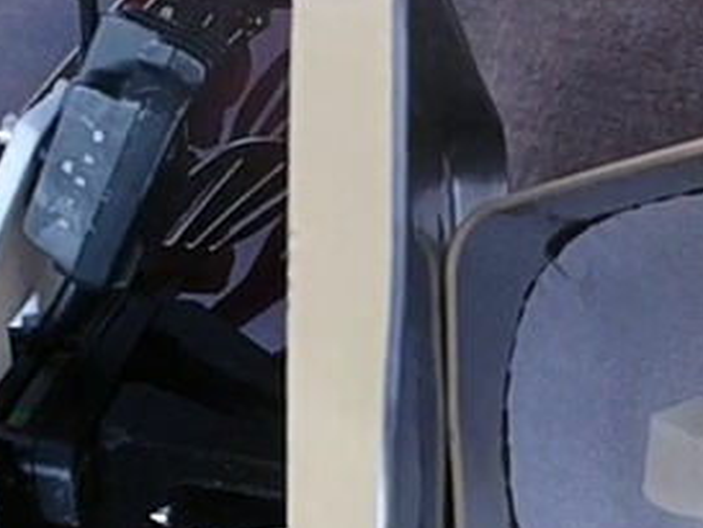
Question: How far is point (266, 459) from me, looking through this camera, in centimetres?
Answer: Around 18.6 cm.

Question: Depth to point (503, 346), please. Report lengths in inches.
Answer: I'd say 6.7 in.

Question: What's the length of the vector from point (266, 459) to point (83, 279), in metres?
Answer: Looks like 0.055 m.

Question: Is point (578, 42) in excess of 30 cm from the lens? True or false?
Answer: false

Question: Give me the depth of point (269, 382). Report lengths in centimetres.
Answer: Close to 20.6 cm.

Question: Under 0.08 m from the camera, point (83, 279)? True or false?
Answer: false

